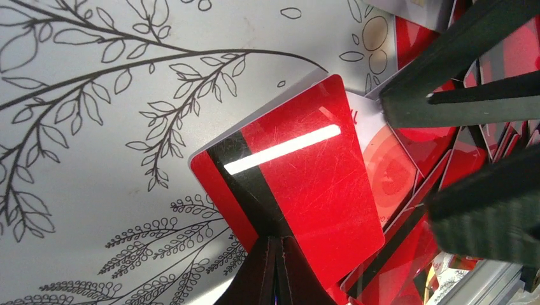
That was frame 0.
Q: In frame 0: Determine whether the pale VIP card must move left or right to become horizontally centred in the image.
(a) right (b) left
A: b
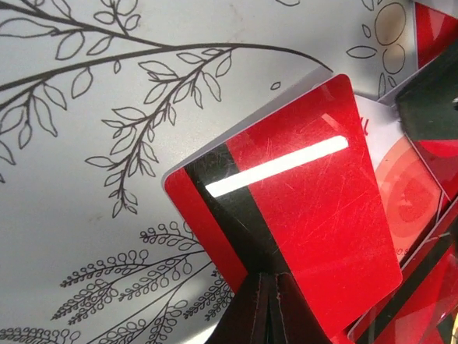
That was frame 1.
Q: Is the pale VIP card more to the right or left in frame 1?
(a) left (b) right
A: b
